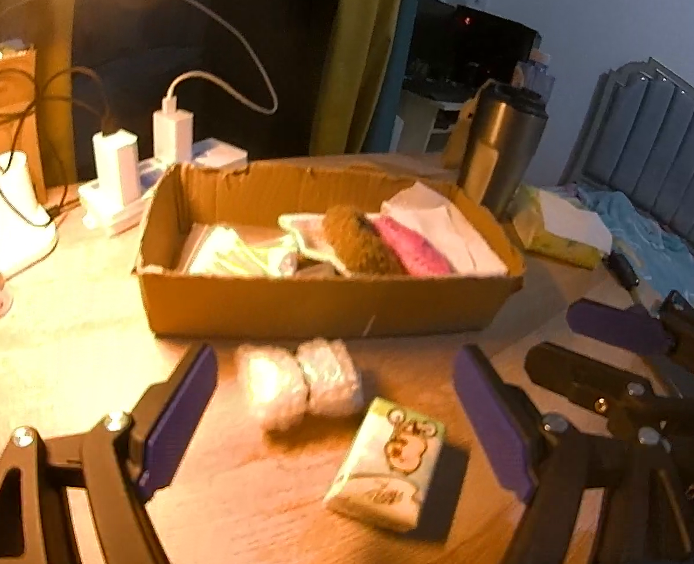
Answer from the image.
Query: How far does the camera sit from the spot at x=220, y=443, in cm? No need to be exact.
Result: 17 cm
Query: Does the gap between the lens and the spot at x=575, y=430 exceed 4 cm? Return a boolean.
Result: true
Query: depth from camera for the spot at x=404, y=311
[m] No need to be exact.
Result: 0.23 m
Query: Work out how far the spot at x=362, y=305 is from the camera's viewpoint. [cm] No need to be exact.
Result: 22 cm
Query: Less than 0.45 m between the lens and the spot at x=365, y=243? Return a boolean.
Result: true
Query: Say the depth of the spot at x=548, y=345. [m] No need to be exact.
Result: 0.12 m
